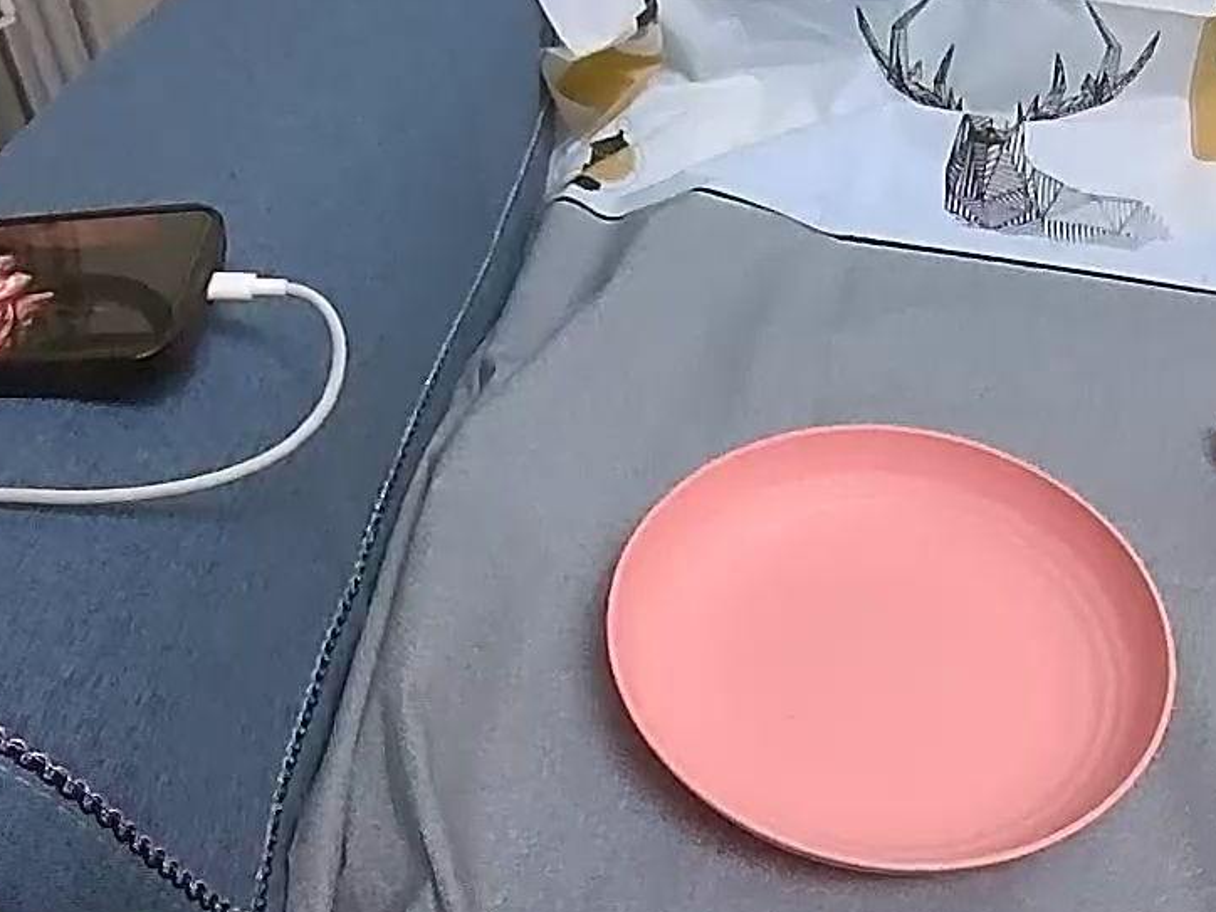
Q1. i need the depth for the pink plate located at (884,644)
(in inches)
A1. Roughly 17.3 in.

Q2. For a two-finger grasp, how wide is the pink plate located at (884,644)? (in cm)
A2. Roughly 19.9 cm.

